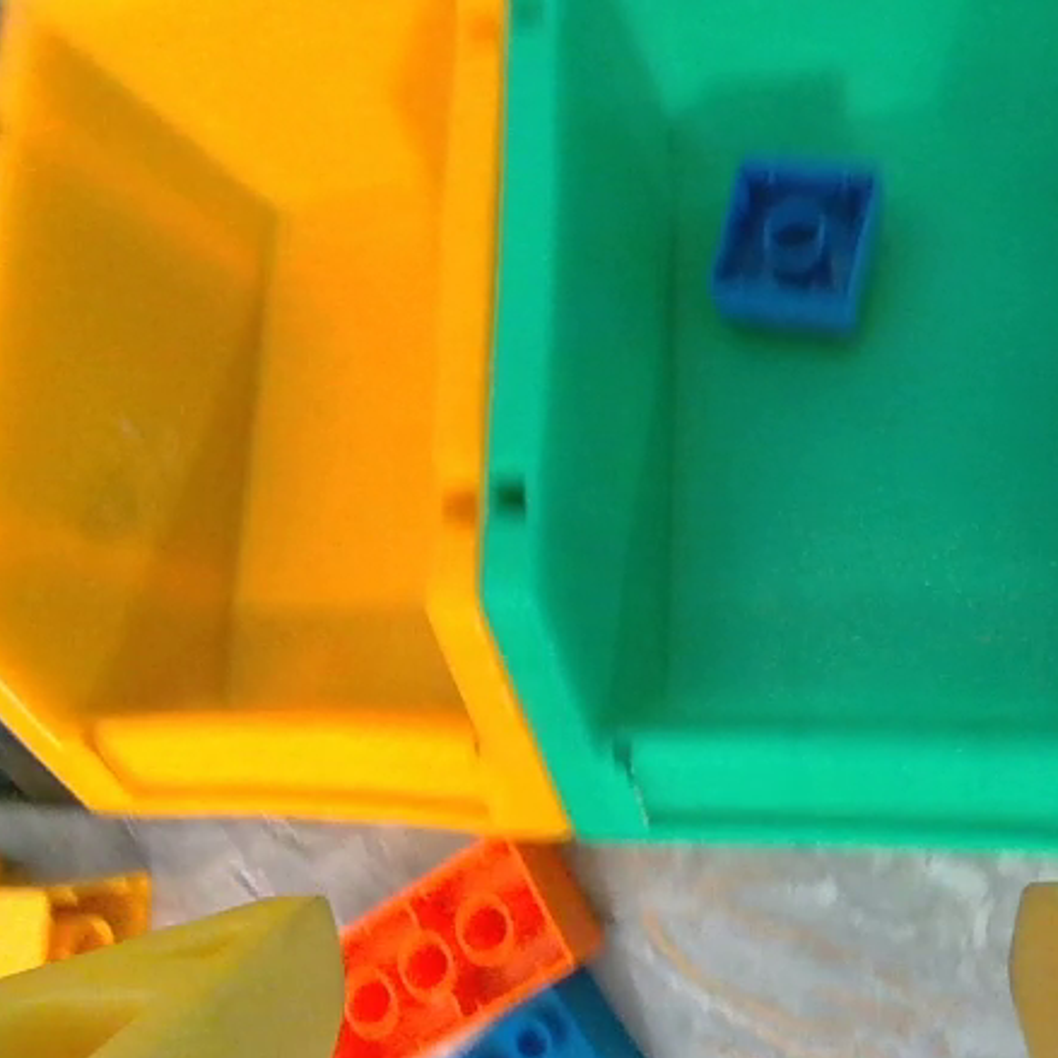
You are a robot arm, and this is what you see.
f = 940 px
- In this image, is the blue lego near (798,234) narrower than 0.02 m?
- No
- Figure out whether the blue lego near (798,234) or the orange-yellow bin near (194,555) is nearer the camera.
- The blue lego
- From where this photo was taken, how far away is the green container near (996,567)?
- 0.200 m
